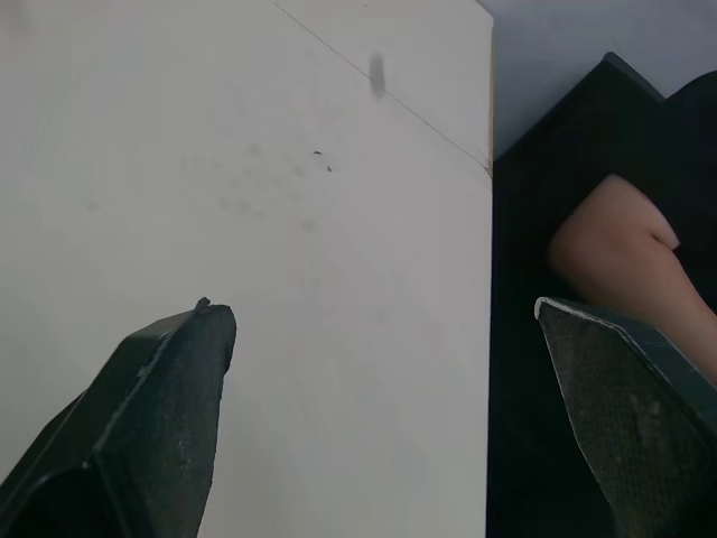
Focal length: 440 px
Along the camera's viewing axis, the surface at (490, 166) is 0.418 metres out.
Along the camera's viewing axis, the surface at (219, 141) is 0.235 metres out.
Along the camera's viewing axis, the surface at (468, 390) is 0.252 metres out.
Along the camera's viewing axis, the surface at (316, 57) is 0.332 metres out.
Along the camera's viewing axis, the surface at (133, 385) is 0.061 metres out.
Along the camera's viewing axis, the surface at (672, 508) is 0.061 metres out.
